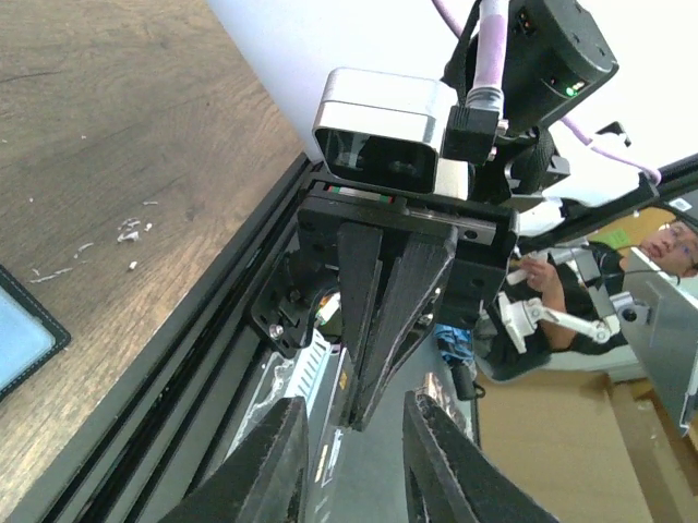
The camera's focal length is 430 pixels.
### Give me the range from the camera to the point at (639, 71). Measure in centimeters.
I'd say 58.0 cm.

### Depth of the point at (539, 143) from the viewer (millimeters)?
I'd estimate 256 mm.

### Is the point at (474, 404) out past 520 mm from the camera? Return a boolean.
True

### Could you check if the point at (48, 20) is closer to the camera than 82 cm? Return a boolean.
True

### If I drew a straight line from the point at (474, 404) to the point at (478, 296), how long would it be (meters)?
Estimated: 0.729 m.

